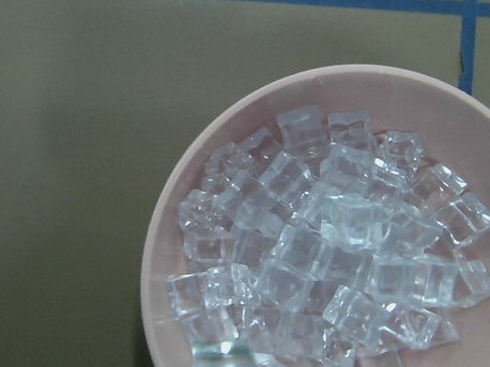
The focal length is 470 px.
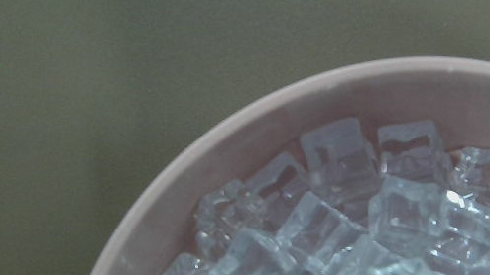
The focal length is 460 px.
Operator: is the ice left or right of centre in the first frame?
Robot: right
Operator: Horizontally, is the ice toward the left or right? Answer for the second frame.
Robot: right
